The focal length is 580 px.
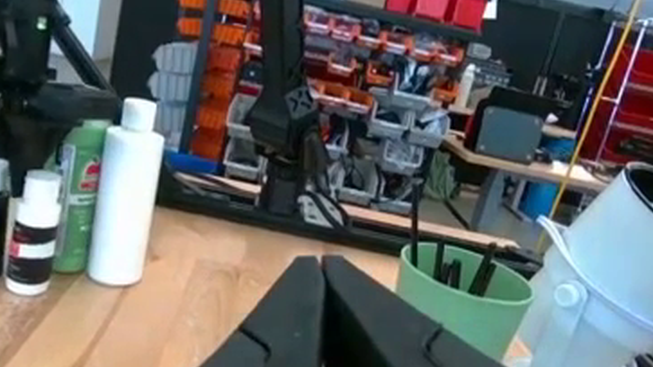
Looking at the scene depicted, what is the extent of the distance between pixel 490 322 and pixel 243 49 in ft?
7.286

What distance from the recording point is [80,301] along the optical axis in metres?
0.461

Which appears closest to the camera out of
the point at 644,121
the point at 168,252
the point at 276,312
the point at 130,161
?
the point at 276,312

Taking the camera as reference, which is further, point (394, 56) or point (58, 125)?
point (394, 56)

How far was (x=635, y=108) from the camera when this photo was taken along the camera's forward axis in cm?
394.2

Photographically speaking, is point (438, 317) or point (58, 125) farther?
point (58, 125)

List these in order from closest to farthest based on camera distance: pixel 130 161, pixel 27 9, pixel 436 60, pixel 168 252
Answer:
pixel 27 9, pixel 130 161, pixel 168 252, pixel 436 60

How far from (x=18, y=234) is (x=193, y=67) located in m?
2.232

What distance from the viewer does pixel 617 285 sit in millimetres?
428

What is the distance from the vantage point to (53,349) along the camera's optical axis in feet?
1.293

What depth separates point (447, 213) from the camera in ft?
12.314

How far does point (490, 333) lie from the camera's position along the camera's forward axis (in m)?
0.368

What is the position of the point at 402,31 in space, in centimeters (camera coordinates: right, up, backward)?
(27.8, 57.4, -225.3)

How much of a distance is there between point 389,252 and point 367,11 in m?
1.610

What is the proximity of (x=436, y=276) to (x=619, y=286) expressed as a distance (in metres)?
0.141

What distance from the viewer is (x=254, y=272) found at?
0.602 m

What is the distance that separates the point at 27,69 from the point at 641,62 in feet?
13.997

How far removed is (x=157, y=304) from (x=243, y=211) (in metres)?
0.249

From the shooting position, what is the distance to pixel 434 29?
2.218m

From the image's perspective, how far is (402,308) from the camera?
83 mm

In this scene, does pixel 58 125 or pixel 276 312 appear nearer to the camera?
pixel 276 312

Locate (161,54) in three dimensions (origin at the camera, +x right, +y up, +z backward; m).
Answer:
(-0.755, 0.586, -2.595)

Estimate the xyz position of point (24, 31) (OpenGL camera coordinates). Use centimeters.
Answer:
(-21.8, 11.0, -39.9)
